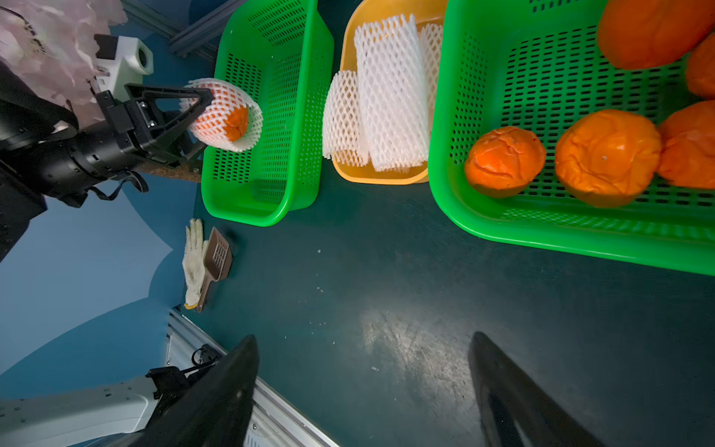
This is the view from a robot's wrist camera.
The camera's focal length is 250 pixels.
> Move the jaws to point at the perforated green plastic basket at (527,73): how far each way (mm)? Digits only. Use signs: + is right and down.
[191, -91]
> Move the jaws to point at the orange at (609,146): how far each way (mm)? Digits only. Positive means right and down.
[203, -40]
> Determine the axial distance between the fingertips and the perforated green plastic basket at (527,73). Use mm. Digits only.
260
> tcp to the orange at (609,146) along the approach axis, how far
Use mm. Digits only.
143
